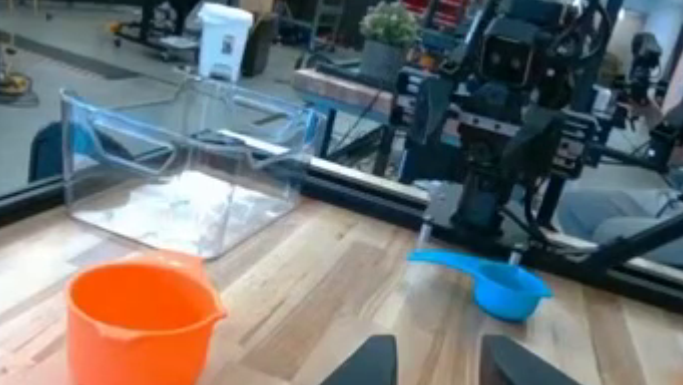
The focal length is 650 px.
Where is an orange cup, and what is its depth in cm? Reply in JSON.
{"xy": [145, 305], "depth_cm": 41.2}
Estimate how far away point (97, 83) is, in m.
3.969
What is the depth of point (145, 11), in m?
4.821
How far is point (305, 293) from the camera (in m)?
0.549
